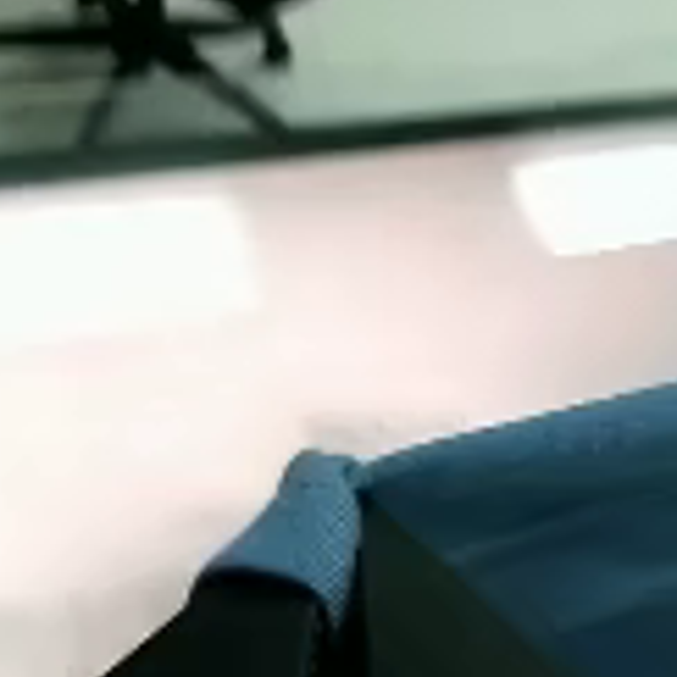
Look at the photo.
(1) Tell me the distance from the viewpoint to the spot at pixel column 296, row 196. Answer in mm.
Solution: Around 1051 millimetres.
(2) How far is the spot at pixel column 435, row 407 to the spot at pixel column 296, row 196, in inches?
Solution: Around 9.0 inches.
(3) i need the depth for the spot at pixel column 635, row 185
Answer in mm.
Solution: Around 1170 millimetres.
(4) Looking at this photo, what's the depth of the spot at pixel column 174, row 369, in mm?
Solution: Around 892 millimetres.
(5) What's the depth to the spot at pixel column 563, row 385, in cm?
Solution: Around 96.9 centimetres.
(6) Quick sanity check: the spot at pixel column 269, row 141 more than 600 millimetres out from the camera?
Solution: Yes.
